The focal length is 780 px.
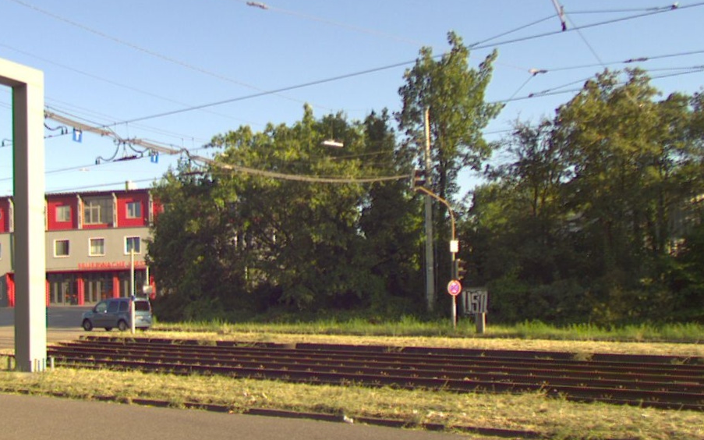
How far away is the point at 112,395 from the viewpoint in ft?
38.6

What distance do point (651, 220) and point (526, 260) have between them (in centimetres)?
883

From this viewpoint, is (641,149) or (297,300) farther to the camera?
(297,300)

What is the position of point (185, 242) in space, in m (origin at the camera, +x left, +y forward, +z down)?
(11.14, 51.36, 1.37)

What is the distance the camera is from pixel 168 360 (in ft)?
62.4

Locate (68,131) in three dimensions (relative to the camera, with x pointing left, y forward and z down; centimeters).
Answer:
(747, 1993, -234)

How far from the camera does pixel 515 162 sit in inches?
1623

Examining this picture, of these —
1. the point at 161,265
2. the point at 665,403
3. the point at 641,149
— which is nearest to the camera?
the point at 665,403

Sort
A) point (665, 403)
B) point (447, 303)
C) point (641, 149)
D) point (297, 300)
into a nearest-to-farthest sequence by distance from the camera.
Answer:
point (665, 403) < point (641, 149) < point (447, 303) < point (297, 300)

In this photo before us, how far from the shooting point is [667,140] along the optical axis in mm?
42300

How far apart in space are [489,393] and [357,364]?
280 inches

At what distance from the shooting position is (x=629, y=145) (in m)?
36.3

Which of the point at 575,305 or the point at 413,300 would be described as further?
the point at 413,300

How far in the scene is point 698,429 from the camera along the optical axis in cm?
861

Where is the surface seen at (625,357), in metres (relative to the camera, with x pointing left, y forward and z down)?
(-6.33, 19.72, 3.21)

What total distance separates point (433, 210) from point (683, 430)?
1380 inches

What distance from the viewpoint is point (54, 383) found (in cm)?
1277

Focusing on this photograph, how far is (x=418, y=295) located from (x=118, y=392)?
3306 centimetres

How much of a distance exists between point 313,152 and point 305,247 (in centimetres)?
539

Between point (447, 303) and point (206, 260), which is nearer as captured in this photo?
point (447, 303)

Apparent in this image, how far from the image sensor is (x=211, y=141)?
62.8 m

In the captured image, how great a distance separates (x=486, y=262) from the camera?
147ft

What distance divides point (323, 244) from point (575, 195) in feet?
44.2
